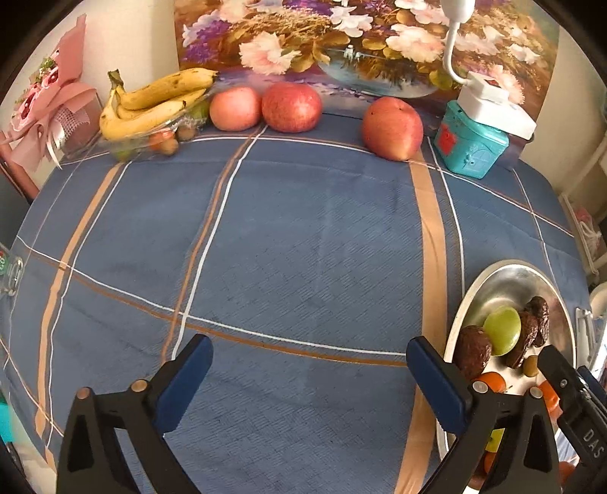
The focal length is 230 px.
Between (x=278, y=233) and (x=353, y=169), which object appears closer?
(x=278, y=233)

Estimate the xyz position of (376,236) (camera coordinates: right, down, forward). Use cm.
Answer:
(5.9, -2.6, 19.4)

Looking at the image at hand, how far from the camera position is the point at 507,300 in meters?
0.17

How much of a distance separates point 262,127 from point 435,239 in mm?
248

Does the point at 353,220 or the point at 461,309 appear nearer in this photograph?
the point at 461,309

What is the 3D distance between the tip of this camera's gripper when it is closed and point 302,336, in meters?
0.04

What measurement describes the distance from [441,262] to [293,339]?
0.14m

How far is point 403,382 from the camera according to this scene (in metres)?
0.15

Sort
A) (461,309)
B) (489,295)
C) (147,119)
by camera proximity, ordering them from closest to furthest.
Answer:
1. (461,309)
2. (489,295)
3. (147,119)

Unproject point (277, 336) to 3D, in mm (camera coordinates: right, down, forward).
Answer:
(-21, 50, 163)

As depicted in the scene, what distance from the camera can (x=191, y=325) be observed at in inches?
6.43

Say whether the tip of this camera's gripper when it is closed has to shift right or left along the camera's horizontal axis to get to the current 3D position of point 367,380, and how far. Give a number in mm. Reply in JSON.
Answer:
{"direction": "right", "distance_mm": 44}

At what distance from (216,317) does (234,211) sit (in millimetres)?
97

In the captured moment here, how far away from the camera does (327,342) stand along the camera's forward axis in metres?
0.16

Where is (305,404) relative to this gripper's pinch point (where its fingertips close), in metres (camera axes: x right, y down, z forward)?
(-0.001, 0.062, 0.013)

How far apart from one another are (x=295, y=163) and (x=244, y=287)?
0.14 metres

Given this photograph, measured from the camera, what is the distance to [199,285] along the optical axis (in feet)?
0.58

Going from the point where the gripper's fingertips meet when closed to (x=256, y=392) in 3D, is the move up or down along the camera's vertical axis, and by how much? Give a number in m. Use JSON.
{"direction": "down", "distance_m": 0.054}

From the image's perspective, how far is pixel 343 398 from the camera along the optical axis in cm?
14.5

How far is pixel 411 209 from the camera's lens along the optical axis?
0.20 m

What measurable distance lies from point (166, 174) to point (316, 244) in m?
0.20

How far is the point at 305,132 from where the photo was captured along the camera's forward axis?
0.26m

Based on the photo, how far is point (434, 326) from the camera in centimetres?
16.6

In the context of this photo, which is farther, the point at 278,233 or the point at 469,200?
the point at 469,200

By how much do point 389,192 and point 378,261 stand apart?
0.08m

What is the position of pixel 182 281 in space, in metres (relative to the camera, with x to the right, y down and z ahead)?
(-0.106, 0.012, 0.178)

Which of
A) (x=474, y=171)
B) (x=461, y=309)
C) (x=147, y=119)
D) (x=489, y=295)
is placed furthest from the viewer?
(x=474, y=171)
